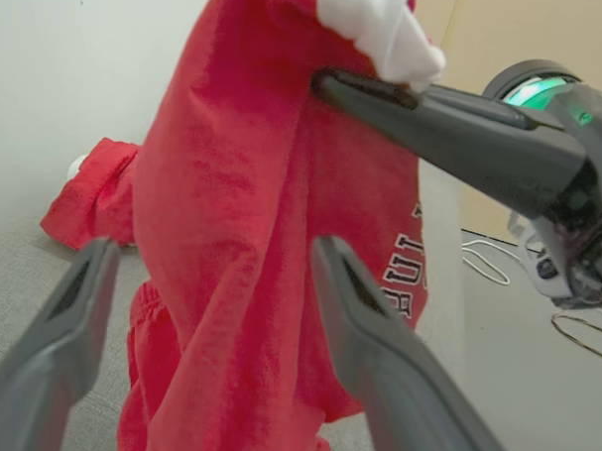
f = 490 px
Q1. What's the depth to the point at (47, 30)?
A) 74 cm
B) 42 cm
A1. A

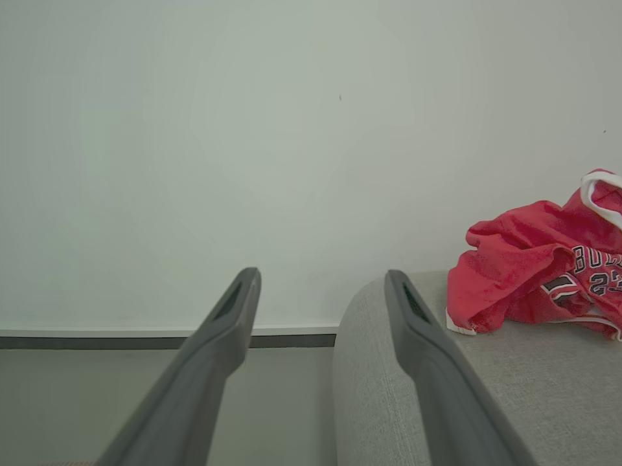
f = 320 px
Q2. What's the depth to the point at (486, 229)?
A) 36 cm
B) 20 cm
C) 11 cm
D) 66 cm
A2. A

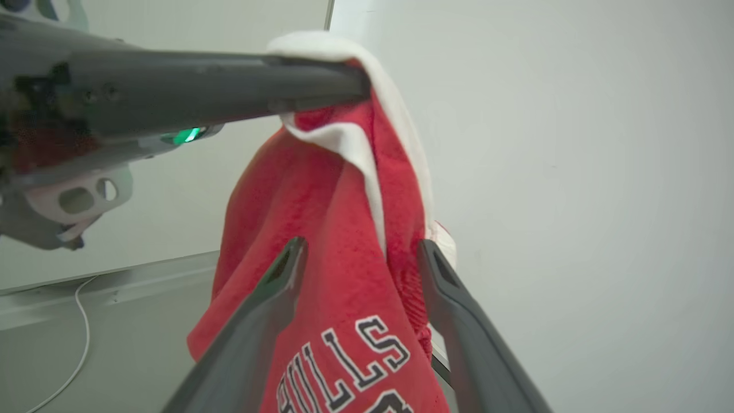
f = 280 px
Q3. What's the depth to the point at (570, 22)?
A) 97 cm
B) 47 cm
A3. B

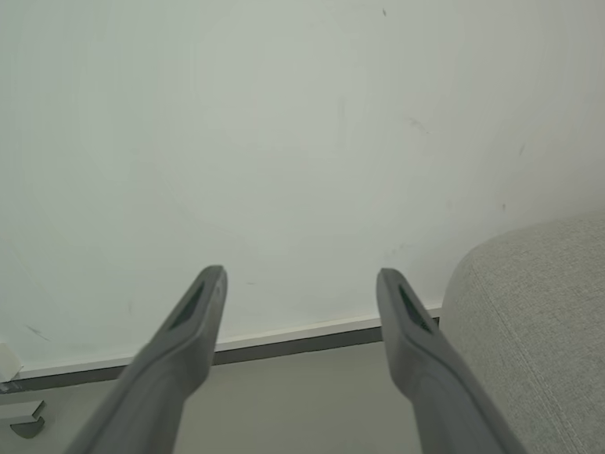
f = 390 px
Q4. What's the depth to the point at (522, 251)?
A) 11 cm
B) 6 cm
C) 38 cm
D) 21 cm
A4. C

